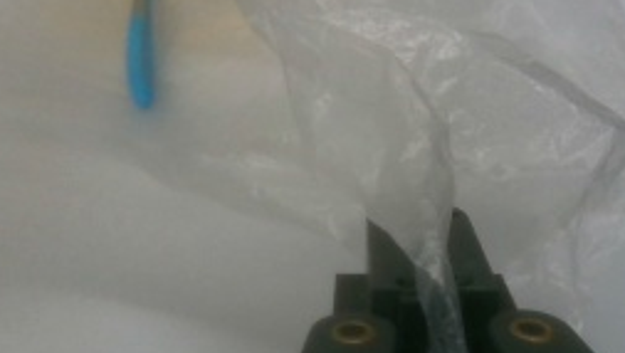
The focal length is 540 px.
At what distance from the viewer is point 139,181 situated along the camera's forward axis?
22.3 cm

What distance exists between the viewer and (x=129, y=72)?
0.808ft

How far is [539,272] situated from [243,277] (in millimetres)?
106

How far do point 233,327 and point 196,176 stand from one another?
0.210ft

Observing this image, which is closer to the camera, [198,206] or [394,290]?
[394,290]

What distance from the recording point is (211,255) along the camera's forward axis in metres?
0.20

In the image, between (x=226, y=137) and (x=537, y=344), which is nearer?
(x=537, y=344)

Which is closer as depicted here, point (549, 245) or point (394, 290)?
point (394, 290)

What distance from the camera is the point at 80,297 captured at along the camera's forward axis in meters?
0.20

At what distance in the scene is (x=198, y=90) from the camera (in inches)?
9.54

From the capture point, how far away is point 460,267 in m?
0.09

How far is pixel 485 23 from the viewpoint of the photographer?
19.2 centimetres

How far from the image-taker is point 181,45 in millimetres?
256

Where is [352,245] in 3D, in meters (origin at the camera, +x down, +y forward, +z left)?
(0.026, 0.199, -0.015)

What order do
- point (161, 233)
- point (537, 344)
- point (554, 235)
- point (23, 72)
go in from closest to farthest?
point (537, 344) → point (554, 235) → point (161, 233) → point (23, 72)

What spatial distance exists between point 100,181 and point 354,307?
0.17m

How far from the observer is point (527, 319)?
0.234 ft

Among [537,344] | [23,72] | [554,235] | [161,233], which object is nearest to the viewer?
[537,344]

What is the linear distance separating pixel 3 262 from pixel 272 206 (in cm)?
10.3

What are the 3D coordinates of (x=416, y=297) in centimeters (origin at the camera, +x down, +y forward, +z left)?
(1.9, 8.3, -1.6)

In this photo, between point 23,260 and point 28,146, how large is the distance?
5.2cm

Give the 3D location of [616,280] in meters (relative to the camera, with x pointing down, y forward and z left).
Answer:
(0.038, 0.185, -0.112)
